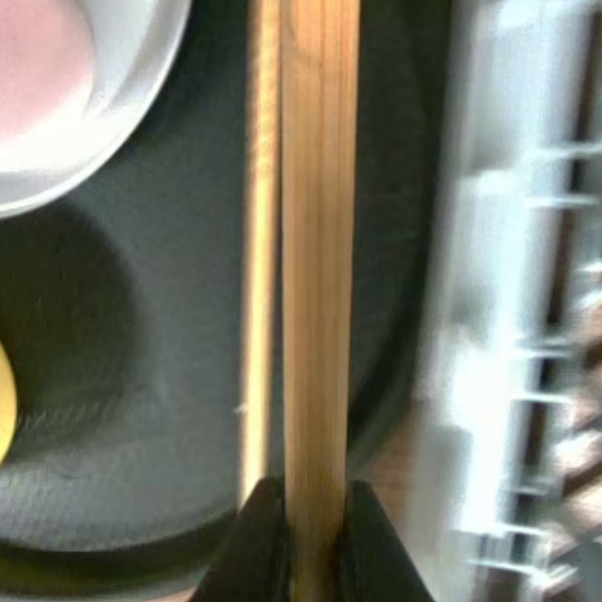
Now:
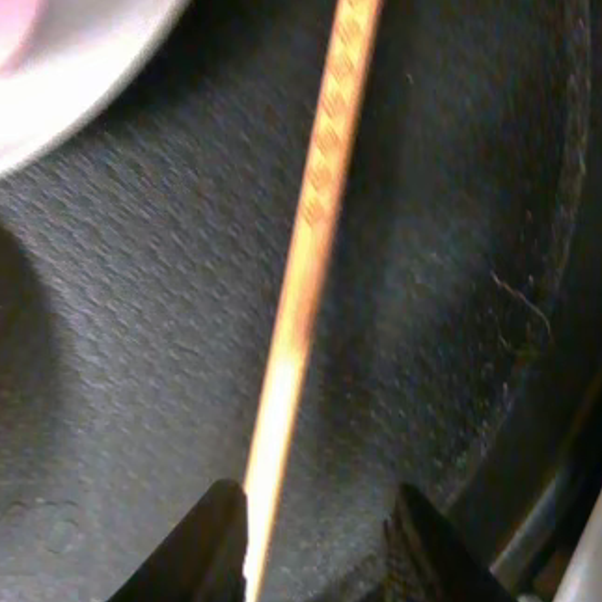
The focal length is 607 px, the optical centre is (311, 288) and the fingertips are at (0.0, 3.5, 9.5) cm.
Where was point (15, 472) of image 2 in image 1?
[112, 373]
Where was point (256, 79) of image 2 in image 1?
[222, 98]
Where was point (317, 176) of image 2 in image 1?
[264, 148]
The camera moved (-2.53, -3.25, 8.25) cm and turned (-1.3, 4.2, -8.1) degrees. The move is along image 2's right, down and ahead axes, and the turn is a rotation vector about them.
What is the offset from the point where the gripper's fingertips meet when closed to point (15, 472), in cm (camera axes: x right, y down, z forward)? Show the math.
Match in image 1: (112, 373)
Lens distortion: small
Without the rotation = (112, 373) rotated by (1.3, -4.2, 8.1) degrees = (53, 328)
Disparity in y = 328 - 472 = -144 px
Pixels from centre = 328 - 288 = 40 px
Depth = (focal length * move down - pixels from centre * move ahead) / disparity = (607 * (-3.25) - 40 * 8.25) / (-144) = (-1972.75 - 330) / (-144) = -2302.75 / (-144) = 16.0 cm
Right of the camera = (x - centre x) * depth / focal length = (15 - 311) * 16.0 / 607 = -7.8 cm
Down from the camera = (y - centre y) * depth / focal length = (472 - 288) * 16.0 / 607 = 4.9 cm
From the fingertips = (right, down, depth) - fingertips = (-7.8, 4.9, 16.0) - (0.0, 3.5, 9.5) = (-7.8, 1.4, 6.5) cm
Between the fingers? no
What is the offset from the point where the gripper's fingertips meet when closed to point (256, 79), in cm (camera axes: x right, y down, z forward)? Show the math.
Match in image 1: (222, 98)
Lens distortion: small
Without the rotation = (222, 98) rotated by (1.3, -4.2, 8.1) degrees = (205, 66)
Disparity in x = 205 - 256 = -51 px
Pixels from centre = 205 - 311 = -106 px
Depth = (focal length * move right - pixels from centre * move ahead) / disparity = (607 * (-2.53) - (-106) * 8.25) / (-51) = (-1535.71 - (-874.5)) / (-51) = -661.21 / (-51) = 13.0 cm
Right of the camera = (x - centre x) * depth / focal length = (256 - 311) * 13.0 / 607 = -1.2 cm
Down from the camera = (y - centre y) * depth / focal length = (79 - 288) * 13.0 / 607 = -4.5 cm
From the fingertips = (right, down, depth) - fingertips = (-1.2, -4.5, 13.0) - (0.0, 3.5, 9.5) = (-1.2, -8.0, 3.5) cm
Between the fingers? no
